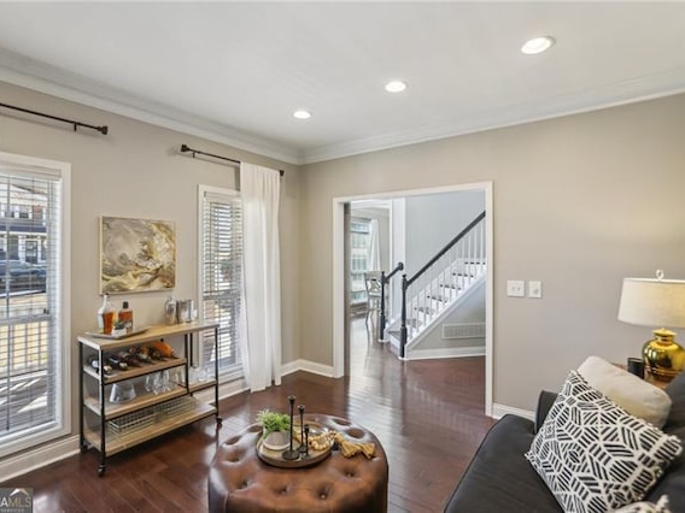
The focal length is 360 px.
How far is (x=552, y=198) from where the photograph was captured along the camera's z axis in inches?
121

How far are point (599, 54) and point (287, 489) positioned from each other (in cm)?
316

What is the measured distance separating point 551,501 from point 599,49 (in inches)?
102

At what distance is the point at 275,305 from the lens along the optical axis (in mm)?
4233

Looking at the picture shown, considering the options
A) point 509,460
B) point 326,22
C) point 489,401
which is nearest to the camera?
point 509,460

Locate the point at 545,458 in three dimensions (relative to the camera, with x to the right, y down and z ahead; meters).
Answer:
(0.86, 0.85, 1.50)

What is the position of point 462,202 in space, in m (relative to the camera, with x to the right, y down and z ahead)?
(2.25, -1.01, 6.71)

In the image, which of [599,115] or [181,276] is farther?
[181,276]

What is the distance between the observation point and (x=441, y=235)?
6790 millimetres

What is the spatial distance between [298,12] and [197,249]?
2.40 m

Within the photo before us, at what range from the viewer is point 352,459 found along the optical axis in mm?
1836

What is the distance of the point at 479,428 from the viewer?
123 inches

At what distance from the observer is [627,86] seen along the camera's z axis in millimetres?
2713

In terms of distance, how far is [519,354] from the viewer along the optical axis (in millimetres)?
3246

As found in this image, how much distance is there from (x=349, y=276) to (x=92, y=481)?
3.11 meters

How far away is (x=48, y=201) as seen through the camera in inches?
104

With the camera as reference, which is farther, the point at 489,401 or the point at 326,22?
the point at 489,401

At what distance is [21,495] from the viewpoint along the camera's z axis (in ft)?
7.16

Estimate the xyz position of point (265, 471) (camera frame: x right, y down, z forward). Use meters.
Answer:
(-0.37, 1.04, 1.74)

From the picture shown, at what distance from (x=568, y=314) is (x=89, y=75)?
4.20 meters

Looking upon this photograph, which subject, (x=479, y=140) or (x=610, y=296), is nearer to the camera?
(x=610, y=296)

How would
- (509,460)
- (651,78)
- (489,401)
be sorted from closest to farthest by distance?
(509,460)
(651,78)
(489,401)

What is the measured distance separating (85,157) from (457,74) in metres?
2.90
